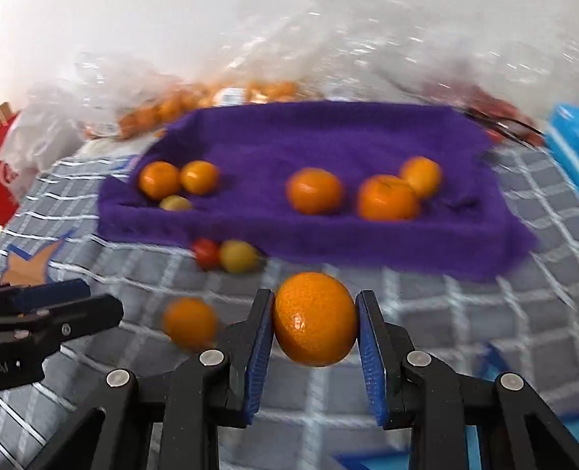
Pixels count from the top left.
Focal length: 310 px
Operator: please estimate depth for the spot at 80,370
Give it in cm.
Robot: About 17.4 centimetres.
Operator: The spot at 236,167 or the spot at 177,291, which one's closer?
Robot: The spot at 177,291.
Operator: Need depth of the spot at 86,329 from the camera. Give it in cm.
Robot: About 12.8 centimetres.
Operator: Work out how far the spot at 494,202 is from the camera's viewpoint. Give it in cm.
Robot: About 19.8 centimetres.
Operator: Report the depth value at the spot at 53,235. Give it in cm.
Robot: About 29.7 centimetres.
Operator: Give me the depth of the spot at 287,15. Give it in cm.
Robot: About 35.9 centimetres.
